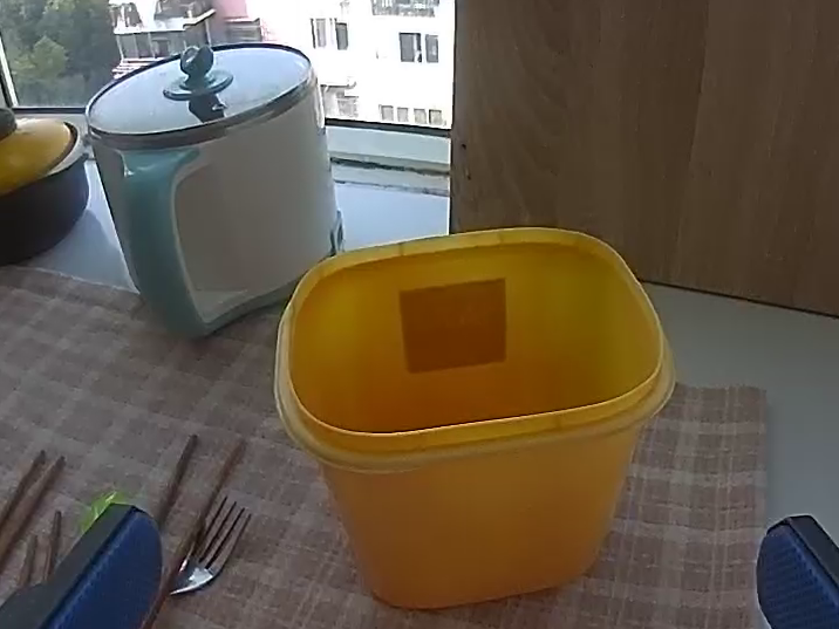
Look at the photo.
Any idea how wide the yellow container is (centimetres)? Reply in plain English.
About 13.4cm, judging by the image.
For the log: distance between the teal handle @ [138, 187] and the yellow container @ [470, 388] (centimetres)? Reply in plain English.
Somewhere around 22.6cm.
